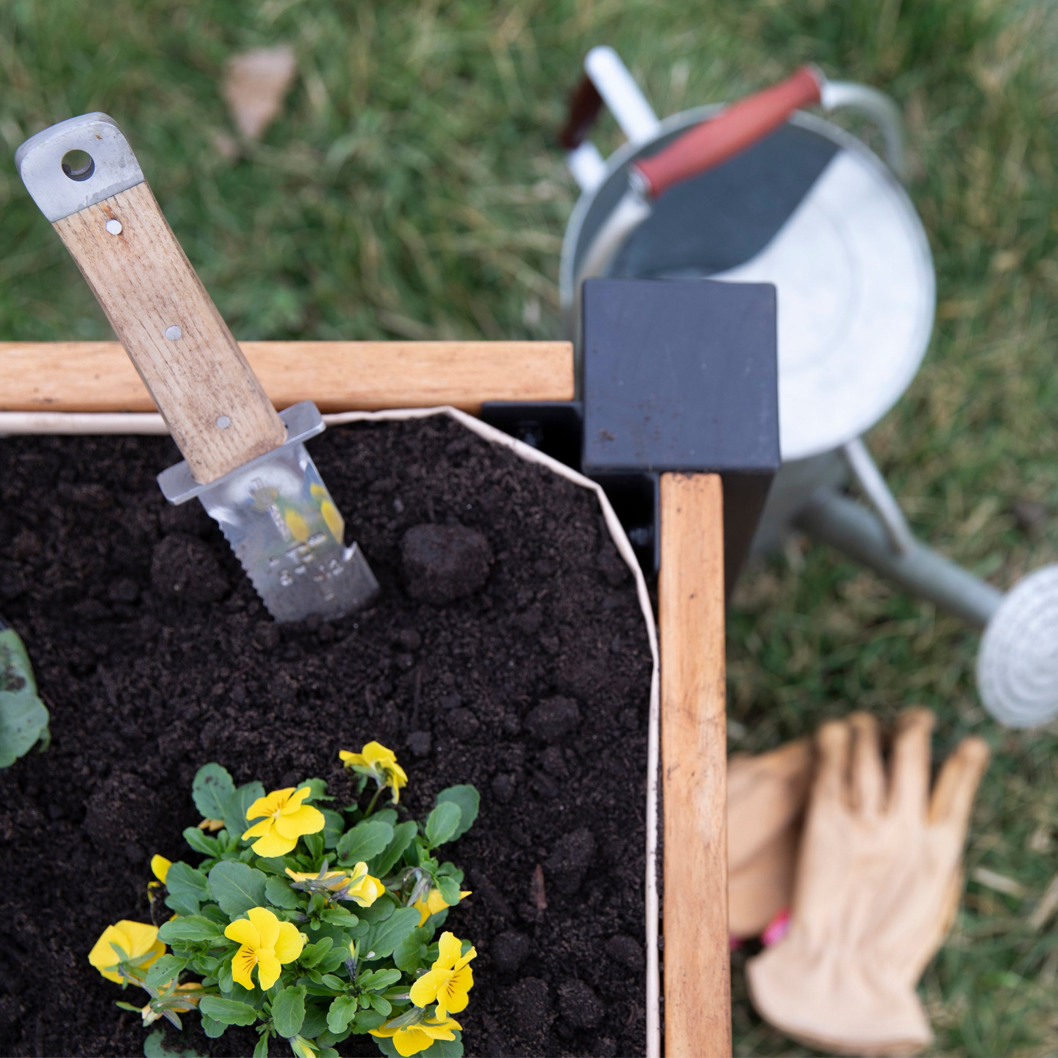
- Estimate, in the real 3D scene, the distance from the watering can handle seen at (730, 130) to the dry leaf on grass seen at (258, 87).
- About 0.432 metres
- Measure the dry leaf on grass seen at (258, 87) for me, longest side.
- About 0.069 metres
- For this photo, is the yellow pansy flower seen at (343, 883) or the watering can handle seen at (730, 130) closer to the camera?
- The yellow pansy flower
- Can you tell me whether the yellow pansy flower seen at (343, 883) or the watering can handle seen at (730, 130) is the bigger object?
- The watering can handle
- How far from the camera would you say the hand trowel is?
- About 0.507 metres
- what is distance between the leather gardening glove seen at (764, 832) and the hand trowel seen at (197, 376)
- About 0.584 metres
